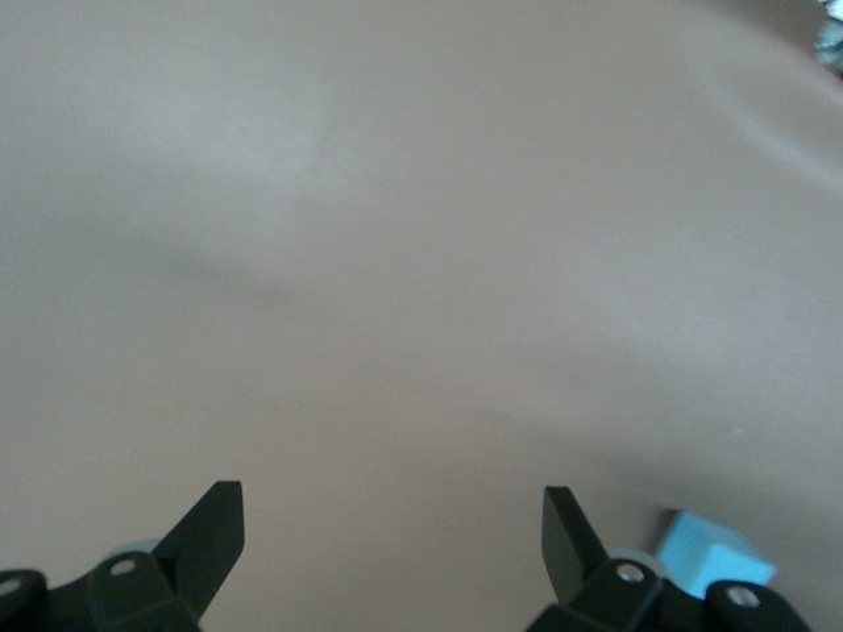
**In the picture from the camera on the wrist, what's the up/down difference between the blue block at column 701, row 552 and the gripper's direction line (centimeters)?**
down: 17.0

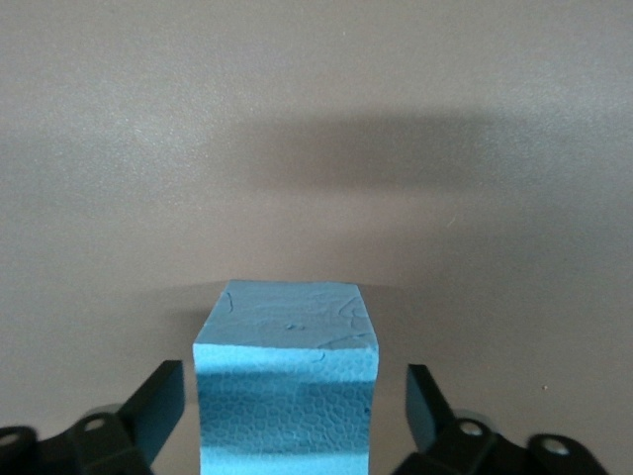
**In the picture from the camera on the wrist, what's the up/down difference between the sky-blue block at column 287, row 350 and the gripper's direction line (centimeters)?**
up: 3.4

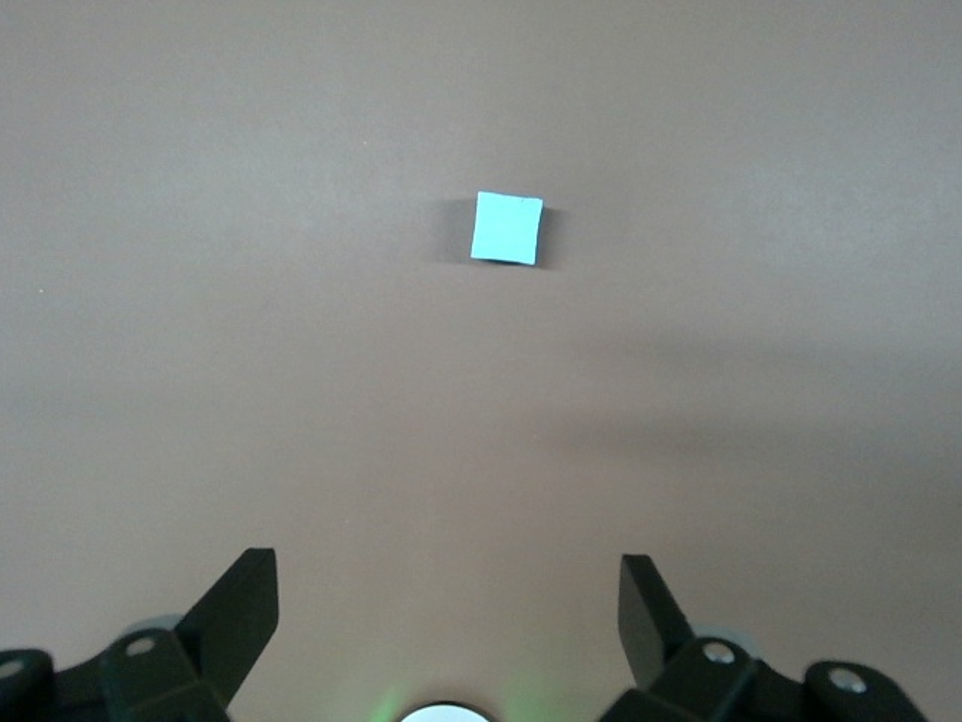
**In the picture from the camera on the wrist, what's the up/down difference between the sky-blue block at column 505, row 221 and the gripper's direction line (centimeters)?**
up: 16.1

